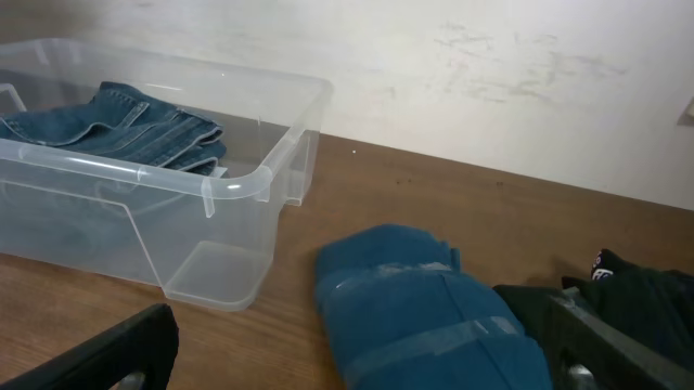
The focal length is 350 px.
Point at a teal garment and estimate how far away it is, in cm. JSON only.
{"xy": [425, 330], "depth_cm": 22.5}
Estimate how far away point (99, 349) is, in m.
0.068
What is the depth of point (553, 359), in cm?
8.5
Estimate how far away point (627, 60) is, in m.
0.479
